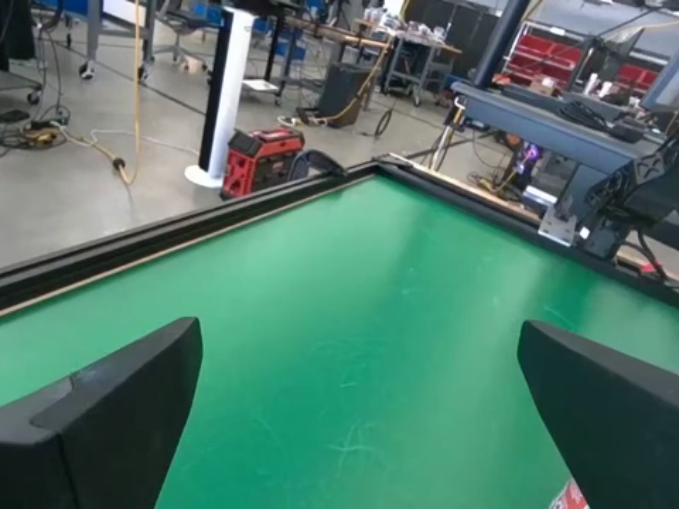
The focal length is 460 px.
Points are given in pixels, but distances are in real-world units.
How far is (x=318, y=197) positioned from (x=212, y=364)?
0.35m

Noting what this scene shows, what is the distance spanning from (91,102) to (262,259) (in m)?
3.32

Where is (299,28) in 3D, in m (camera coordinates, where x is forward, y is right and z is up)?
(4.386, -0.392, 2.165)

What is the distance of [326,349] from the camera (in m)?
0.36

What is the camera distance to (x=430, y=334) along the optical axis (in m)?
0.42

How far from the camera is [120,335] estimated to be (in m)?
0.31

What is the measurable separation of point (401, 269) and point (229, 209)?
19.8cm

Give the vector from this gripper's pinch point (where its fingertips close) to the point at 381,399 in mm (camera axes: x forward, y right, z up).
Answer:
(221, 24, -85)

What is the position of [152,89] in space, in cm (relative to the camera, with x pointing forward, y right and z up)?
(373.9, -156.0, 136.8)

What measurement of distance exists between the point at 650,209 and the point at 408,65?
499.9 centimetres

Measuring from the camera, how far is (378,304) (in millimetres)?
439

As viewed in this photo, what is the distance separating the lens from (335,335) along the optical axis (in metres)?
0.38

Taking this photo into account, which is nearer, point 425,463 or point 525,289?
point 425,463

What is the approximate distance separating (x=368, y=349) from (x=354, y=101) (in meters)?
3.99

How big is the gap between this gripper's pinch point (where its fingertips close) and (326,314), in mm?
295

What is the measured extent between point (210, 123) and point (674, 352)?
2.38m

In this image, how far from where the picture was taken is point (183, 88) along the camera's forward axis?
4032 millimetres

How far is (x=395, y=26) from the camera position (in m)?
4.74

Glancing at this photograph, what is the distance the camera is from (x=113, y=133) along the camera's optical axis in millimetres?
2753

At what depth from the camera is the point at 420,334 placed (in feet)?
1.37

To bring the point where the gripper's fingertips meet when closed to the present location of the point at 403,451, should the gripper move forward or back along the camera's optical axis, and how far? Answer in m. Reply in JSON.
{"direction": "forward", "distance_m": 0.187}

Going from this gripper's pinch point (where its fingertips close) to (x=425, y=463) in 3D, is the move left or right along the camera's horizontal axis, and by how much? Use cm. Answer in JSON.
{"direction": "right", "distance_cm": 4.9}

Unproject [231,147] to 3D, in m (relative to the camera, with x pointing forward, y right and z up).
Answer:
(2.327, -0.556, 0.546)

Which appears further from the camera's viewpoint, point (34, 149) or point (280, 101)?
point (280, 101)

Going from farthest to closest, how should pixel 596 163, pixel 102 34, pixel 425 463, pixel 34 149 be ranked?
pixel 102 34
pixel 34 149
pixel 596 163
pixel 425 463

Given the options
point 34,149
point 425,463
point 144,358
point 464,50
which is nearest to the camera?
point 144,358

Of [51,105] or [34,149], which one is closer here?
[34,149]
